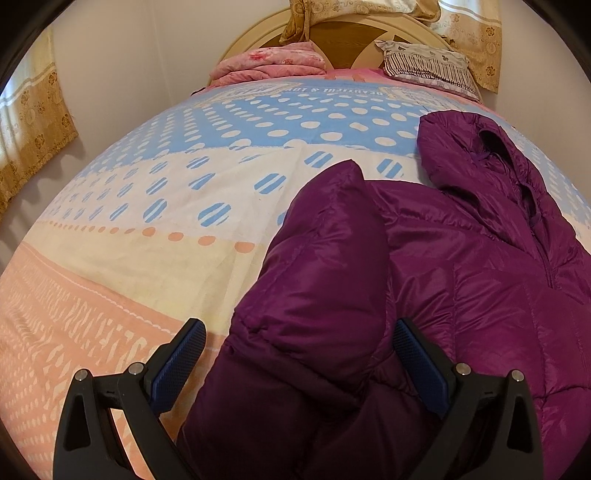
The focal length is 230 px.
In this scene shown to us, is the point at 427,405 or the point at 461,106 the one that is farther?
the point at 461,106

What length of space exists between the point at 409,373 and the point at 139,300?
6.75 inches

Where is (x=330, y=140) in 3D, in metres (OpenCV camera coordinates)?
(0.041, -0.145, 0.261)

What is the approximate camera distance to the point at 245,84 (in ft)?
2.431

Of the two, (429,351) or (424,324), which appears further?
(424,324)

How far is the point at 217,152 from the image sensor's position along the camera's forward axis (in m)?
0.263

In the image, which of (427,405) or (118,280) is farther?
(118,280)

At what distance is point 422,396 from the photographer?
0.215 ft

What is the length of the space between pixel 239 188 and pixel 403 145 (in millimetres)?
218

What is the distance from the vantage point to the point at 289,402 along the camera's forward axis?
69 millimetres

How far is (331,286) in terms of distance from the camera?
0.248 feet

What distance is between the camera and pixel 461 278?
104 millimetres

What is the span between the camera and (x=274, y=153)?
0.242 m

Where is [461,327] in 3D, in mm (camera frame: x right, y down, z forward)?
(80, 36, 87)

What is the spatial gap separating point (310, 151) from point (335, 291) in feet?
0.684

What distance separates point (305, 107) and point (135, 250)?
39.6cm

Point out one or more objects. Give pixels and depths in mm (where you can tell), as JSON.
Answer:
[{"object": "jacket", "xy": [462, 288], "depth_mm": 100}, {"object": "bed", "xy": [185, 207], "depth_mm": 192}, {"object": "folded pink blanket", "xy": [273, 63], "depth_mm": 789}, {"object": "striped pillow", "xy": [425, 67]}]

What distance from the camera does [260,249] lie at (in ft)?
0.509
